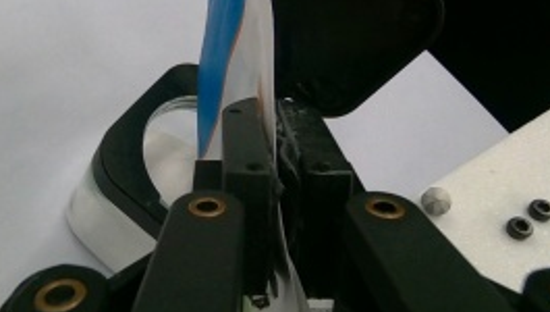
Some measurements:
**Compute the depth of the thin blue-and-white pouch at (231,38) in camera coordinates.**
Its depth is about 0.134 m.

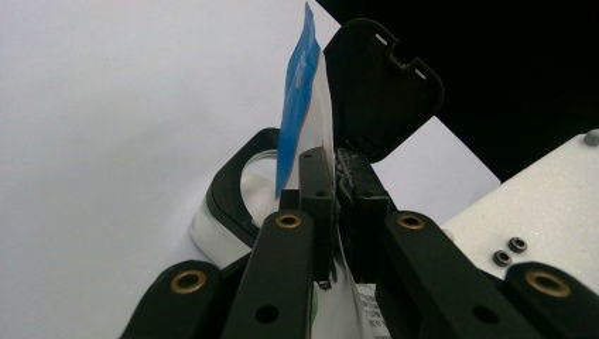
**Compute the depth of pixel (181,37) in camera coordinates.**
Its depth is about 0.312 m.

